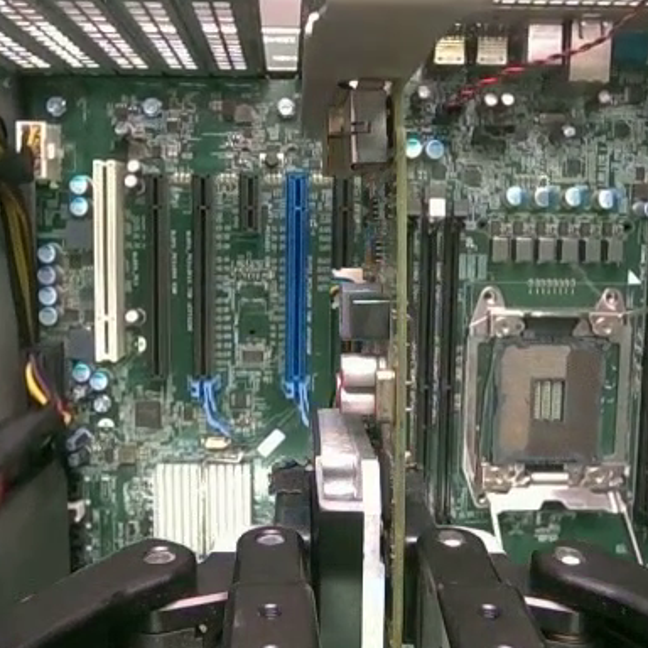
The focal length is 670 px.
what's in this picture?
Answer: a robot gripper is over the green motherboard inside a computer case, with a circuit board seen edge-on between its fingers.
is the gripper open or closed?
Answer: closed around a circuit board
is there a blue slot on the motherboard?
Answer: yes, there is
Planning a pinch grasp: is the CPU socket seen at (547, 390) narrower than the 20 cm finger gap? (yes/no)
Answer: Yes.
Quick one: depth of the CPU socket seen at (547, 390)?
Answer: Approx. 31 cm.
